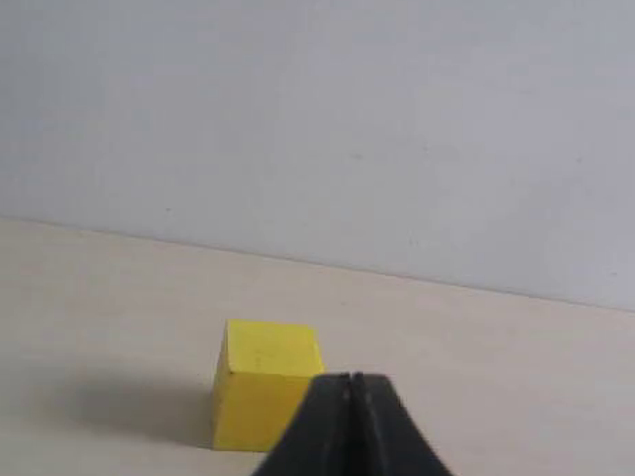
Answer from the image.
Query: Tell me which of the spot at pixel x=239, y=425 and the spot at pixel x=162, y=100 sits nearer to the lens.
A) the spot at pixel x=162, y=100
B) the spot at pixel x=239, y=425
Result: B) the spot at pixel x=239, y=425
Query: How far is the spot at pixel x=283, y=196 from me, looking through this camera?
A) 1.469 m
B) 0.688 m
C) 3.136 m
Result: B) 0.688 m
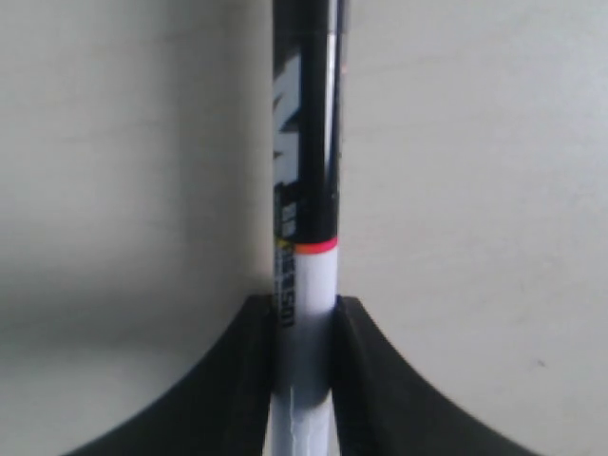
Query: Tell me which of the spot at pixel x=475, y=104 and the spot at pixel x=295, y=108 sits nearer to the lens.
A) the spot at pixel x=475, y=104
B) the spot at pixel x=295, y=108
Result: B) the spot at pixel x=295, y=108
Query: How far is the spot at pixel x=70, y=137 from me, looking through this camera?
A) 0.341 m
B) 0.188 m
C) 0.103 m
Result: C) 0.103 m
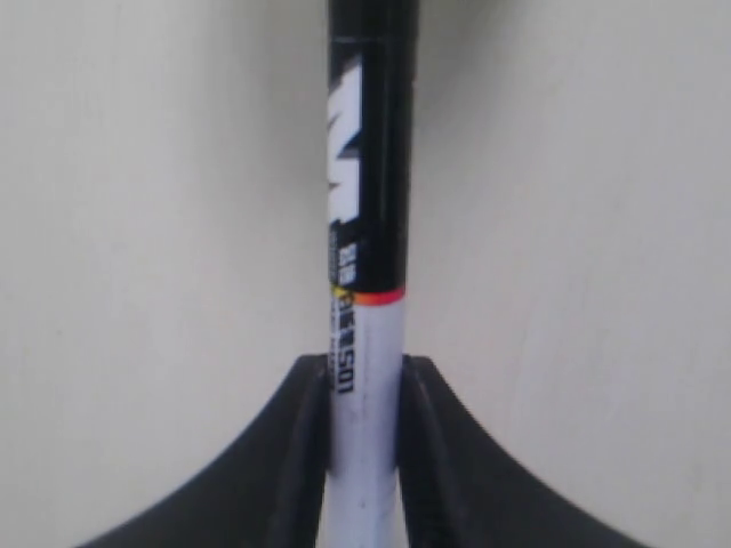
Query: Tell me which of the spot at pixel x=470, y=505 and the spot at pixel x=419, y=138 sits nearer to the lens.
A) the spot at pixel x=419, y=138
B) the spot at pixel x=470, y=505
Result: B) the spot at pixel x=470, y=505
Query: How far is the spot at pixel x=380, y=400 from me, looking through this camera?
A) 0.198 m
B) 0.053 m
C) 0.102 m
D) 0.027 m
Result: C) 0.102 m
